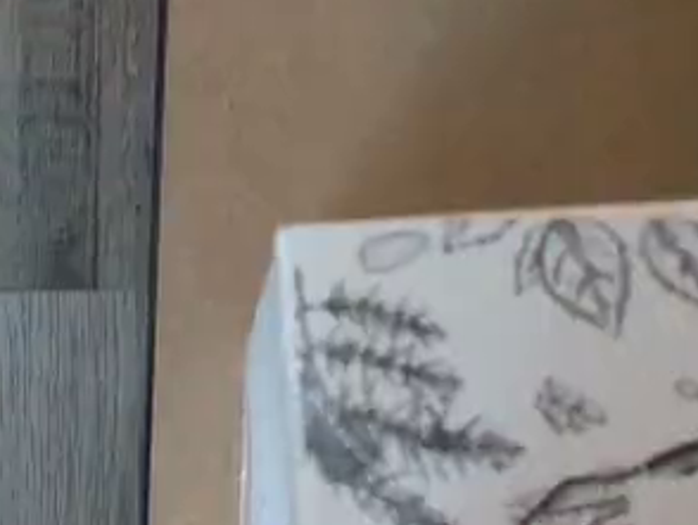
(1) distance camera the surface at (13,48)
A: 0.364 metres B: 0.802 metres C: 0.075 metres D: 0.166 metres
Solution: A
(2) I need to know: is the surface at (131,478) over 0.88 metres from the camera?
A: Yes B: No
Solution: B
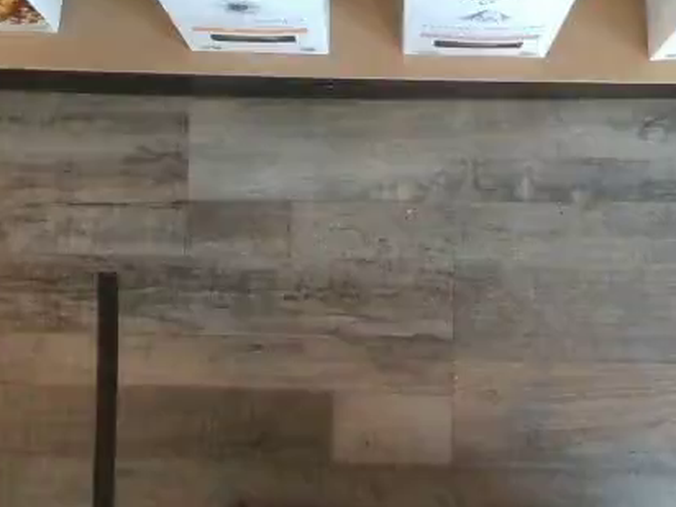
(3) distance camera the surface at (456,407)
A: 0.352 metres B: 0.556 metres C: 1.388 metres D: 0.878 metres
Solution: D
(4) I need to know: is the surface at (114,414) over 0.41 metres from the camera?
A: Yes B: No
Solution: A
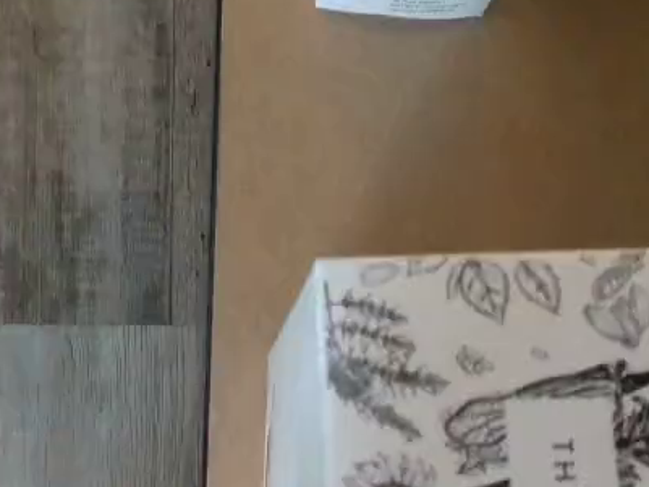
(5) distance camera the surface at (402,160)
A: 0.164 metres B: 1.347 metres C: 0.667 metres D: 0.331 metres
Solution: D
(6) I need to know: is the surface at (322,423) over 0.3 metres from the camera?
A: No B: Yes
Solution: A
